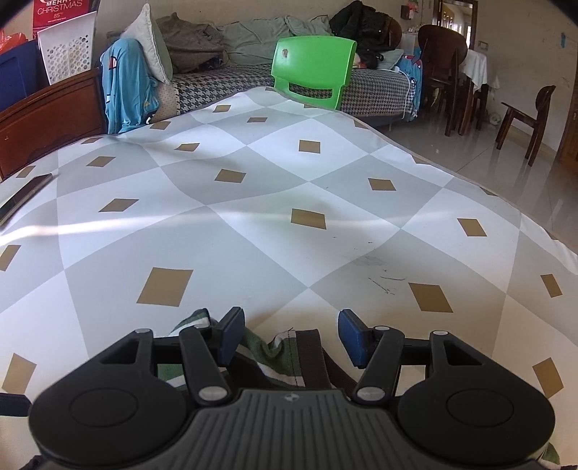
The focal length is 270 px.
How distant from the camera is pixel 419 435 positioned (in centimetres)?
4.0

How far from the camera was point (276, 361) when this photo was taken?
0.157 m

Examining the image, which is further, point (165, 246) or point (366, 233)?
point (366, 233)

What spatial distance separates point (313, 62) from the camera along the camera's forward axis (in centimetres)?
63.7

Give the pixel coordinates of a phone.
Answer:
(22, 199)

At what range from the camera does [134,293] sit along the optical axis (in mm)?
210

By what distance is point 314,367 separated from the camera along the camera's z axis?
151 millimetres

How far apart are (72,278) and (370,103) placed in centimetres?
137.8

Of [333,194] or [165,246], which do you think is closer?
[165,246]

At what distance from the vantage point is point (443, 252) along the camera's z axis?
0.300m

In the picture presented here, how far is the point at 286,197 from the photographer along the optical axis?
1.241 ft

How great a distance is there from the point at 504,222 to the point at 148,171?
60.7cm

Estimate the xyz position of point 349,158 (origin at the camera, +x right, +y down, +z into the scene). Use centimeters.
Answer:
(11.4, -18.0, 49.9)

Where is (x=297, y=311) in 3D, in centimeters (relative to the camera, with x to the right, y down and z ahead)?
(0.5, 4.7, 20.5)

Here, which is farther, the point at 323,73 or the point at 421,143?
the point at 421,143

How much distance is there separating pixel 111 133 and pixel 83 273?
0.529 meters

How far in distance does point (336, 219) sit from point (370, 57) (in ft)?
4.901

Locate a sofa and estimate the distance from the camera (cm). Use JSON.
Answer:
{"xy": [224, 83], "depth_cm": 68.7}

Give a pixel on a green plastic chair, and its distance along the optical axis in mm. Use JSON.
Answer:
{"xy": [313, 72], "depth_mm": 658}

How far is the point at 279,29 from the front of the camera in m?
1.119
